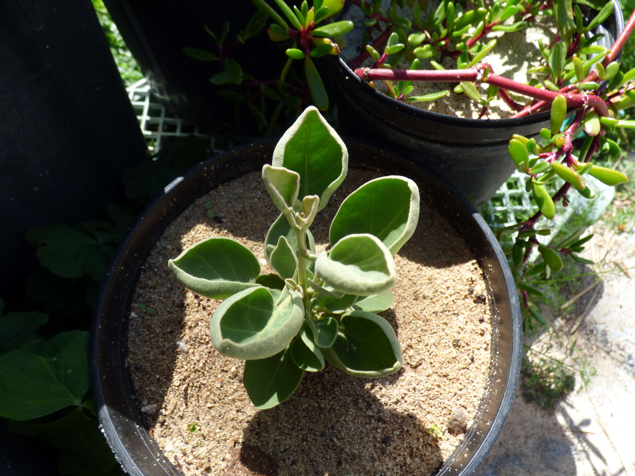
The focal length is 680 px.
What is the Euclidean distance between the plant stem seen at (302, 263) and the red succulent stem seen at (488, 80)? 0.202 m.
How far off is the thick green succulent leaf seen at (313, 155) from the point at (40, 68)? 0.234 m.
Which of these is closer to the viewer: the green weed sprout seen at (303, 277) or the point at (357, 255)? The point at (357, 255).
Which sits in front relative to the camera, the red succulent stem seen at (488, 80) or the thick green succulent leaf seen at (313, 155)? The thick green succulent leaf.
